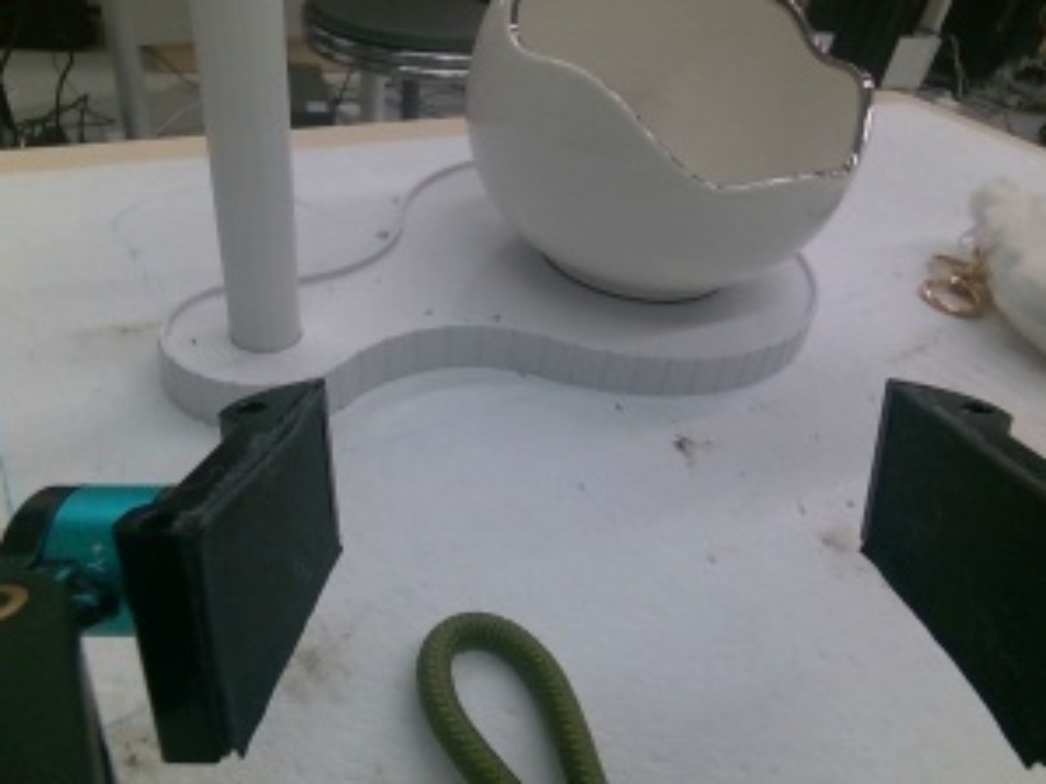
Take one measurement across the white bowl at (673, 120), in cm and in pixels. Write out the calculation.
True span ≈ 13.0 cm
Opposite edges: (474, 150), (862, 150)
Apparent span = 862 − 474 = 388 px
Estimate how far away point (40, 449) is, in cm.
19.5
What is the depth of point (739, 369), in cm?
26.2
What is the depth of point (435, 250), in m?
0.285
